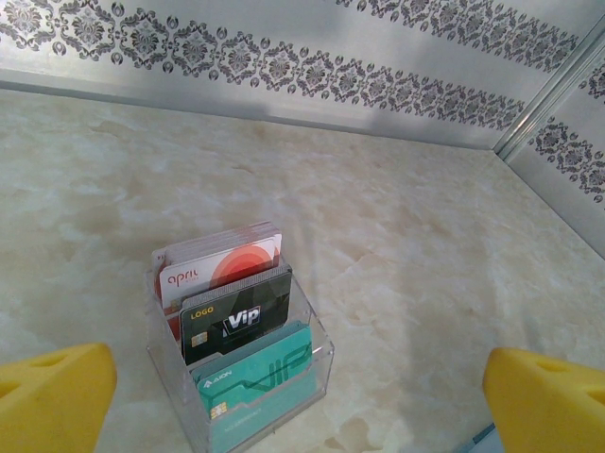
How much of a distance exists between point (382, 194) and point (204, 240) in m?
0.331

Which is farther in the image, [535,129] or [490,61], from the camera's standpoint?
[535,129]

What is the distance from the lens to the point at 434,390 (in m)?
0.327

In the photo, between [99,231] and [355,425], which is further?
[99,231]

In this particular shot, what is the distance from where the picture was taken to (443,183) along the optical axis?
610 millimetres

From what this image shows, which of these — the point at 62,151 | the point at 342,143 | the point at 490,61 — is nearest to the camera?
the point at 62,151

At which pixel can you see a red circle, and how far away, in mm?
(227, 270), 254 mm

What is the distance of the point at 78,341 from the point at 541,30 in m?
0.812

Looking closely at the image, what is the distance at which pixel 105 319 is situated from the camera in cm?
27.2

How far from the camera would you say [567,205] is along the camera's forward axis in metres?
0.737

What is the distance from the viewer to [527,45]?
2.143 ft

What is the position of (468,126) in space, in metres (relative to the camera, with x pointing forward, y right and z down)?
(0.760, 0.354, -0.211)

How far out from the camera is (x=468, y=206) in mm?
587

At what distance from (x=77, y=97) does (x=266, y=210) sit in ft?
0.910

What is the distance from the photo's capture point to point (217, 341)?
0.822ft

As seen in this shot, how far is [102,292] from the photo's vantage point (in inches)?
11.24

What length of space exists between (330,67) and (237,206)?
29.0 cm

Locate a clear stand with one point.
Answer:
(317, 353)

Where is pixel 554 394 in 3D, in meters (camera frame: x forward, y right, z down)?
(0.070, 0.049, 0.031)
